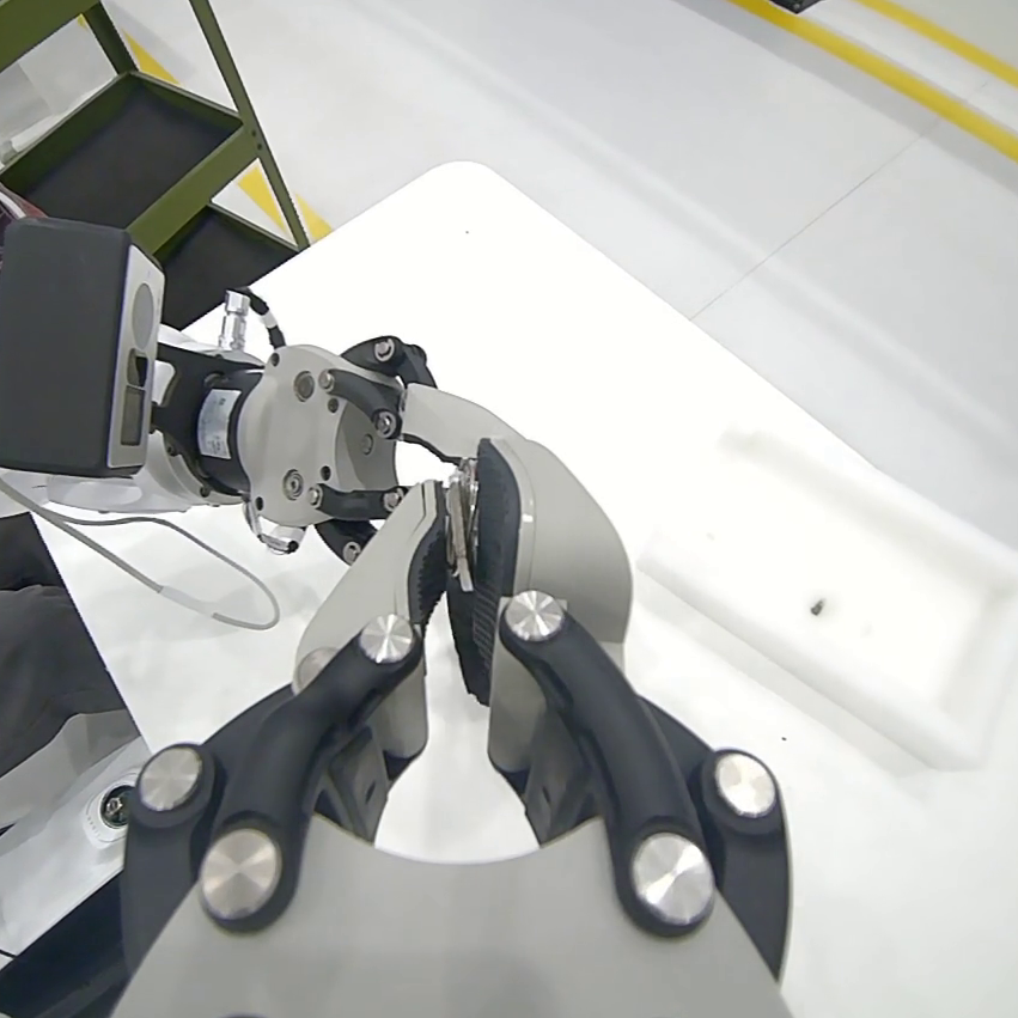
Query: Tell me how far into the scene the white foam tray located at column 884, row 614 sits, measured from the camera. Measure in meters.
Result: 0.415m
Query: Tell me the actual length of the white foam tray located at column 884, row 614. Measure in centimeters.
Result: 25.0cm
